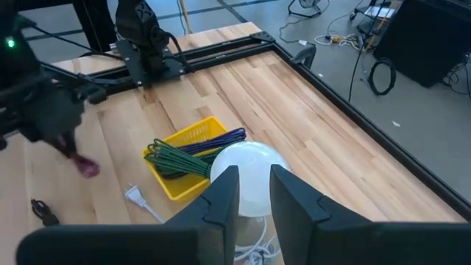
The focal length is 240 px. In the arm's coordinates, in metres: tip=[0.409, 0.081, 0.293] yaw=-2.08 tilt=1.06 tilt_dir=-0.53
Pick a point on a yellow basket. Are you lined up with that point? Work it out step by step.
Yellow basket: pixel (184, 188)
Going straight down, the gripper lands: below the picture
Error right in the picture ≈ -0.085 m
Error up in the picture ≈ 0.142 m
Picture right, in the arm's axes = (cos(yaw), sin(yaw)) = (cos(-2.08), sin(-2.08)) = (-0.487, -0.873)
Picture up, in the arm's axes = (-sin(yaw), cos(yaw)) = (0.873, -0.487)
Move = error right × picture right + error up × picture up = -0.085 × (-0.487, -0.873) + 0.142 × (0.873, -0.487) = (0.165, 0.005) m
Goal = tip + move = (0.409, 0.081) + (0.165, 0.005) = (0.574, 0.086) m
Length of the move = √(0.165² + 0.005²) = 0.165 m
Lined up (within 0.02 m)? 0.165 ≥ 0.02, so no
